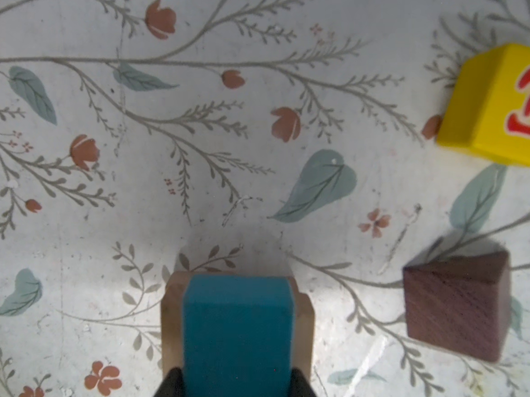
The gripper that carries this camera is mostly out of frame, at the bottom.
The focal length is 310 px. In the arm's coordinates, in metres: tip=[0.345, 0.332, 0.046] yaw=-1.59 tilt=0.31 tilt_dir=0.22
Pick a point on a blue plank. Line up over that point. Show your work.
Blue plank: at (237, 322)
Going straight down, the gripper lands at: (233, 386)
Gap right in the picture ≈ 0.002 m
Gap up in the picture ≈ 0.026 m
Picture right, in the arm's axes = (cos(yaw), sin(yaw)) = (cos(-1.59), sin(-1.59)) = (-0.019, -1.000)
Picture up, in the arm's axes = (-sin(yaw), cos(yaw)) = (1.000, -0.019)
Move = gap right × picture right + gap up × picture up = 0.002 × (-0.019, -1.000) + 0.026 × (1.000, -0.019) = (0.026, -0.002) m
Target = tip + move = (0.345, 0.332) + (0.026, -0.002) = (0.371, 0.330) m
Distance to move = √(0.026² + (-0.002)²) = 0.026 m
Lined up already (within 0.02 m)? 0.026 ≥ 0.02, so no
